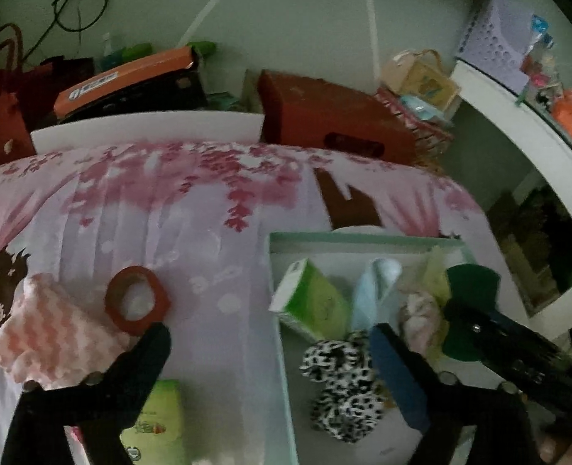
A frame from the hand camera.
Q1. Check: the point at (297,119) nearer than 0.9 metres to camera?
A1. Yes

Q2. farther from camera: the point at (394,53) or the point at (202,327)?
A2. point at (394,53)

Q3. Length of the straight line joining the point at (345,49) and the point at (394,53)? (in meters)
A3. 0.16

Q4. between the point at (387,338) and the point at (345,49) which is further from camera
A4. point at (345,49)

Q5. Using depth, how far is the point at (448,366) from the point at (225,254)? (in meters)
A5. 0.27

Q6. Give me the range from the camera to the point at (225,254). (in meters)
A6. 0.24

